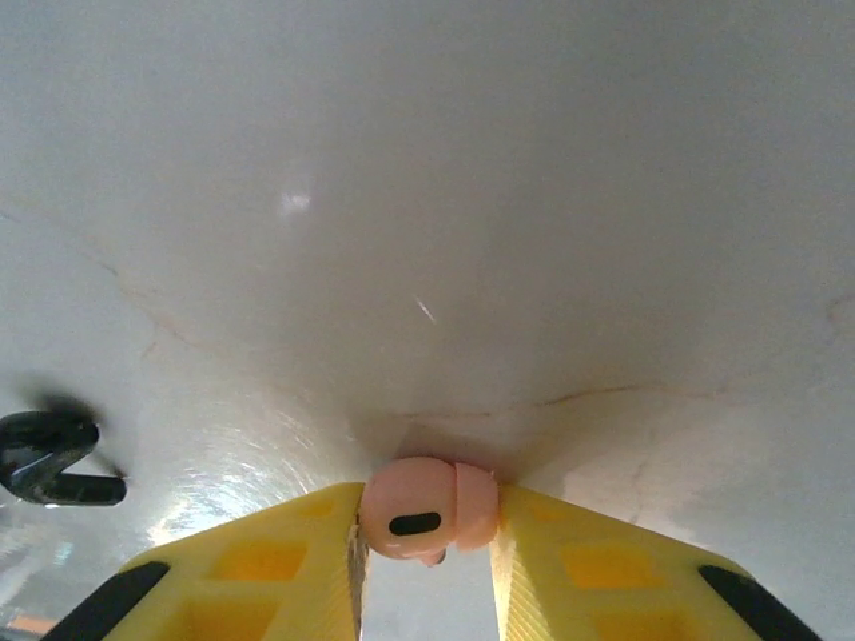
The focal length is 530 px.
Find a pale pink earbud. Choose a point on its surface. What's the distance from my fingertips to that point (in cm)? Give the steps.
Where the fingertips would meet: pixel (432, 508), depth ≈ 9.4 cm
Pale pink earbud: pixel (428, 508), depth ≈ 7.7 cm
Ahead = object depth - fingertip depth = 7.7 - 9.4 = -1.7 cm
Right of the fingertips ≈ -0.1 cm
Down from the fingertips ≈ -0.6 cm
Distance = √(ahead² + right² + down²) = √((-1.7)² + (-0.1)² + (-0.6)²) = 1.8 cm
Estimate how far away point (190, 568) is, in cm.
6.2
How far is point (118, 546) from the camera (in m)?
0.147
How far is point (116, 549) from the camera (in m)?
0.149
